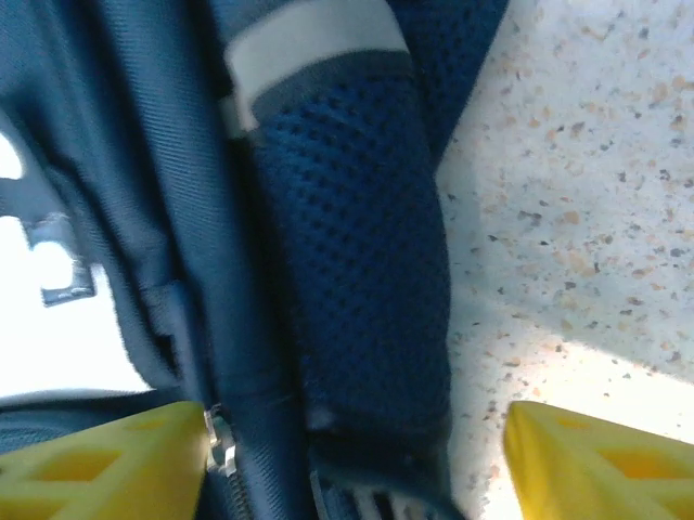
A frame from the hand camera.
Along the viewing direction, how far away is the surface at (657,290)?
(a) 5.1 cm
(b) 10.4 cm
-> b
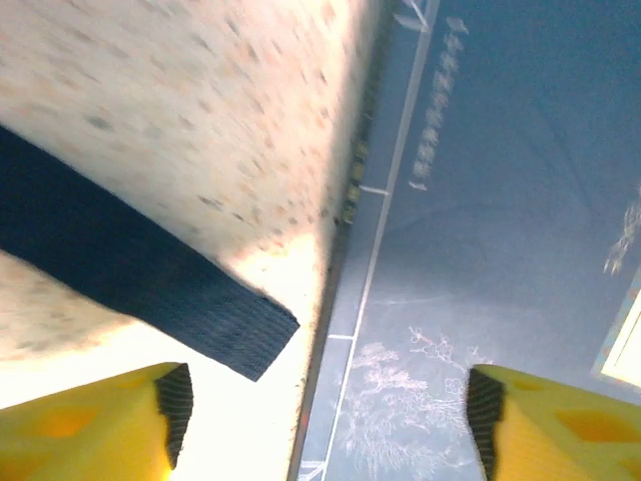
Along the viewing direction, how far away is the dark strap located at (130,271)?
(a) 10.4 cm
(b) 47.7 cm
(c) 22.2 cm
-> a
